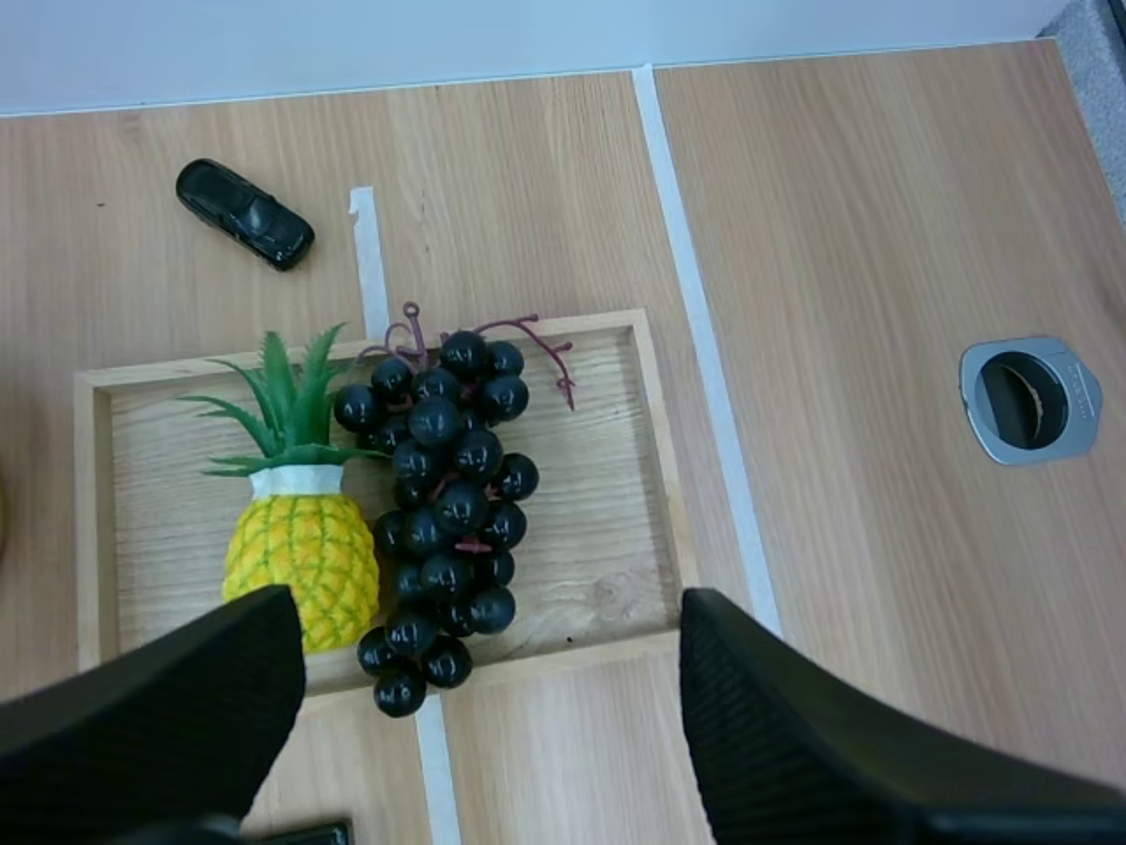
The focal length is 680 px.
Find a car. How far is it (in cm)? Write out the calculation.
Location: (245, 213)
Opposite edges: (182, 172), (307, 254)
Span in the image = √((307 - 182)² + (254 - 172)²) = 149 px
Physical span ≈ 7.0 cm
Depth = focal length · physical span / span in the image = 680 · 7.0 / 149 = 31.9 cm
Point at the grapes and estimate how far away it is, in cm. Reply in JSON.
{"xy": [438, 511], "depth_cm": 26.8}
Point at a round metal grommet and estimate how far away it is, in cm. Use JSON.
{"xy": [1031, 396], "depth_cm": 37.4}
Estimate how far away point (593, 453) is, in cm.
33.3
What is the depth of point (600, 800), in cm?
30.8
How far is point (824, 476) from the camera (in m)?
0.352
